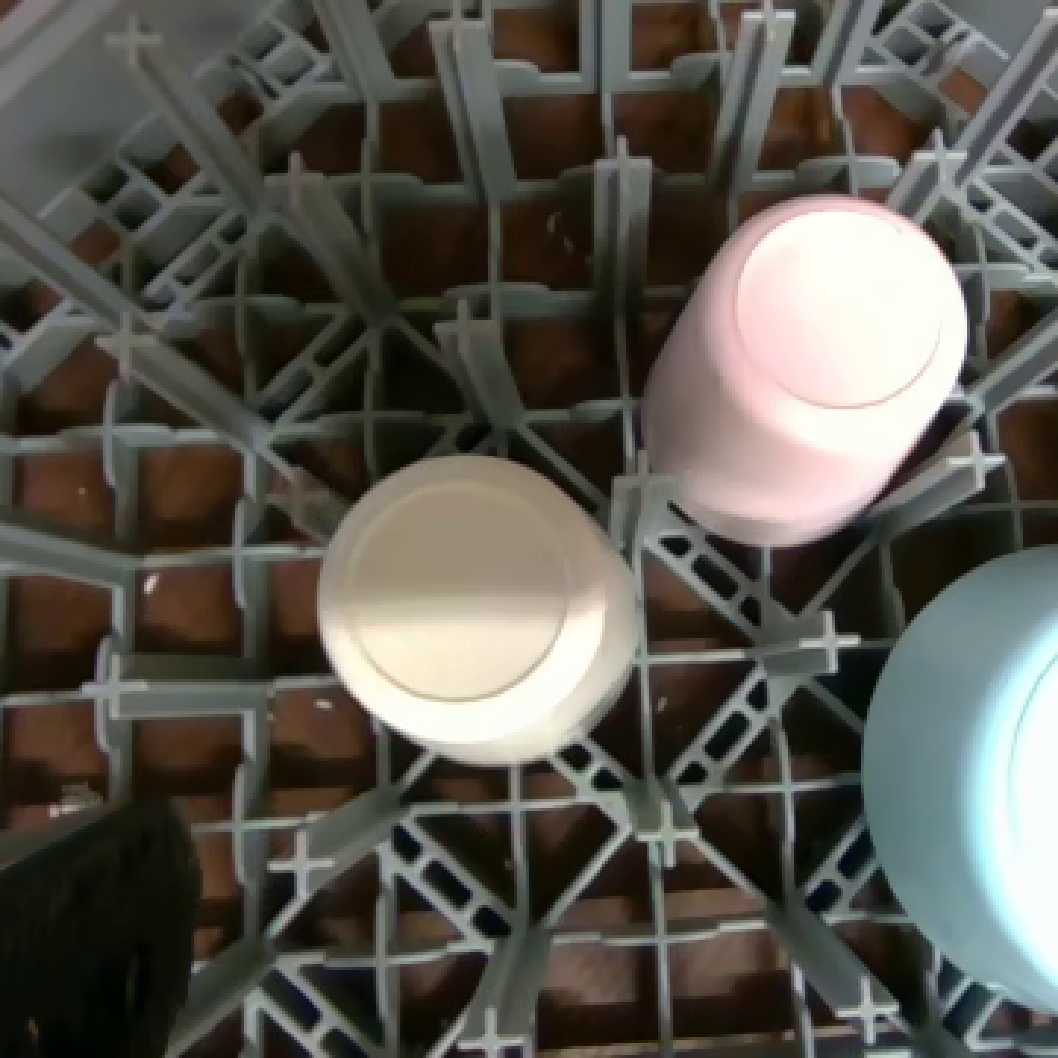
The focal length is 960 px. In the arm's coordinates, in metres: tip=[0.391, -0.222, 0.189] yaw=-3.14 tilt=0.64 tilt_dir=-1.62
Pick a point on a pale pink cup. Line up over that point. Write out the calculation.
Pale pink cup: pixel (806, 371)
Spot straight below the gripper: (628, 781)
Offset right in the picture ~ 0.035 m
Offset up in the picture ~ 0.087 m
Picture right, in the arm's axes = (cos(yaw), sin(yaw)) = (cos(-3.14), sin(-3.14)) = (-1.000, -0.002)
Picture up, in the arm's axes = (-sin(yaw), cos(yaw)) = (0.002, -1.000)
Move = offset right * picture right + offset up * picture up = 0.035 * (-1.000, -0.002) + 0.087 * (0.002, -1.000) = (-0.035, -0.087) m
New position = tip + move = (0.391, -0.222) + (-0.035, -0.087) = (0.356, -0.309) m
Distance to move = sqrt((-0.035)**2 + (-0.087)**2) = 0.094 m
Lined up already (within 0.02 m)? 0.094 >= 0.02, so no
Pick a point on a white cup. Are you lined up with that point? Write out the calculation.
White cup: pixel (477, 618)
Spot straight below the gripper: (628, 781)
Offset right in the picture ~ -0.031 m
Offset up in the picture ~ 0.035 m
Picture right, in the arm's axes = (cos(yaw), sin(yaw)) = (cos(-3.14), sin(-3.14)) = (-1.000, -0.002)
Picture up, in the arm's axes = (-sin(yaw), cos(yaw)) = (0.002, -1.000)
Move = offset right * picture right + offset up * picture up = -0.031 * (-1.000, -0.002) + 0.035 * (0.002, -1.000) = (0.031, -0.035) m
New position = tip + move = (0.391, -0.222) + (0.031, -0.035) = (0.422, -0.257) m
Distance to move = sqrt(0.031**2 + (-0.035)**2) = 0.047 m
Lined up (within 0.02 m)? 0.047 >= 0.02, so no
